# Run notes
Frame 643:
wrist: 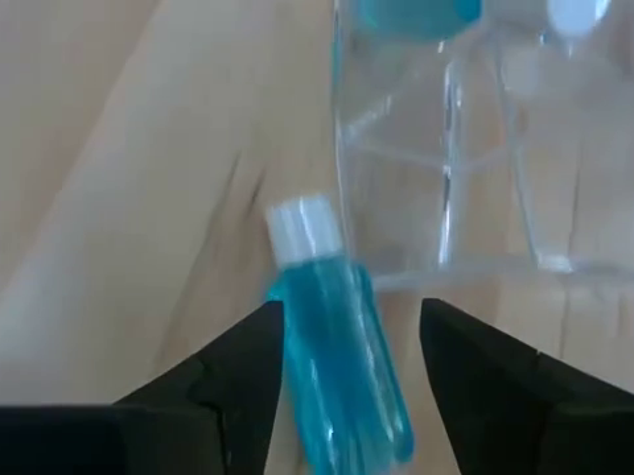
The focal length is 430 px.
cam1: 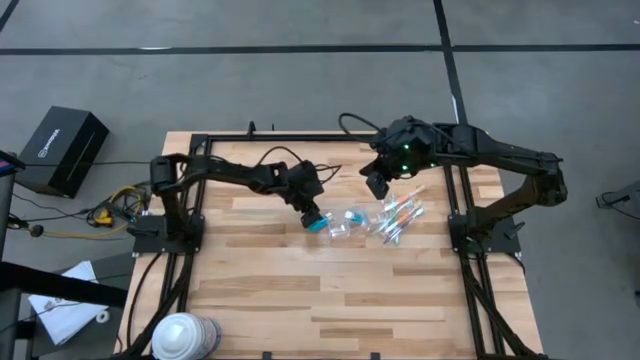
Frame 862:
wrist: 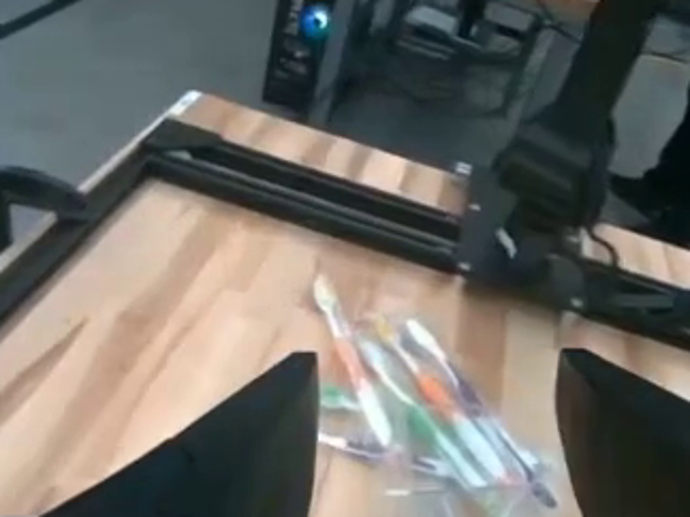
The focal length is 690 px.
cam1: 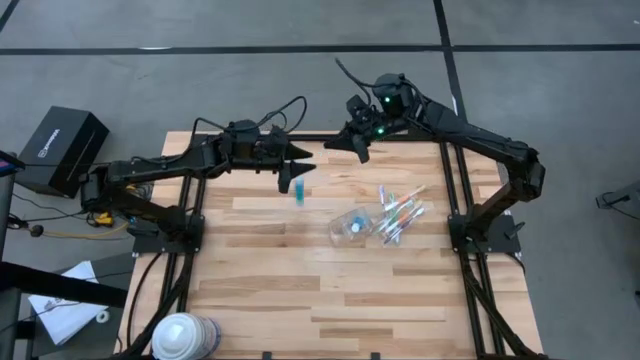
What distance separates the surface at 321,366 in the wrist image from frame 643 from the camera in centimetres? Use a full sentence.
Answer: The photo places the surface at 321,366 in the wrist image from frame 643 at a depth of 13.6 centimeters.
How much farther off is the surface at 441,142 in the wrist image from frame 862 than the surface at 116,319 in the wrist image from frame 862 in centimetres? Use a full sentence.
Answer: Measured from the camera, the surface at 441,142 in the wrist image from frame 862 sits behind the surface at 116,319 in the wrist image from frame 862 by 192.3 centimeters.
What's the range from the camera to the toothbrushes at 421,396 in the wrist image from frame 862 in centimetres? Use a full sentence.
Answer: From the lens, the toothbrushes at 421,396 in the wrist image from frame 862 is about 51.4 centimeters away.
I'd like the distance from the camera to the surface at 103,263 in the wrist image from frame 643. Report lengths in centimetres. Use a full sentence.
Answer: Measured from the camera, the surface at 103,263 in the wrist image from frame 643 is 12.5 centimeters away.
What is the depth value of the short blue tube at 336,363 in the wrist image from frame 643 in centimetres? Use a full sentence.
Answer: The scene depth at the short blue tube at 336,363 in the wrist image from frame 643 is 13.6 centimeters.
